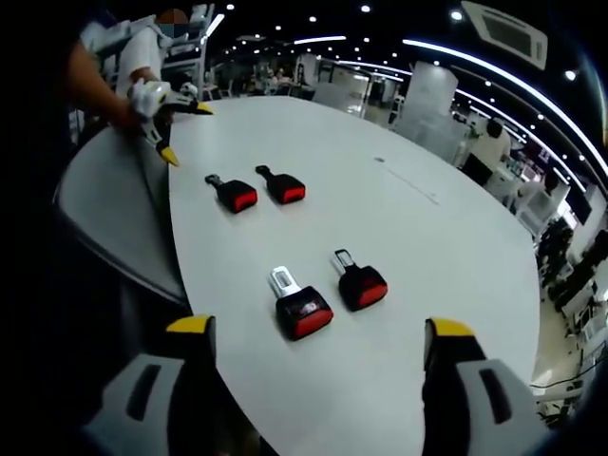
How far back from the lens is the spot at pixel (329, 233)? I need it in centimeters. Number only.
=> 32.2
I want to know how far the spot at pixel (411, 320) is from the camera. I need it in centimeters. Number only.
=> 22.6
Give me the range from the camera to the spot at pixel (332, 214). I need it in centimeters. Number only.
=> 36.1
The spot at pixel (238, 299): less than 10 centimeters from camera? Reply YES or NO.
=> NO.
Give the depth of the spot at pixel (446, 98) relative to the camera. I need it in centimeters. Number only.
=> 261.4
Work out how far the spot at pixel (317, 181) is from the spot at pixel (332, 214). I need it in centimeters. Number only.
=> 11.2
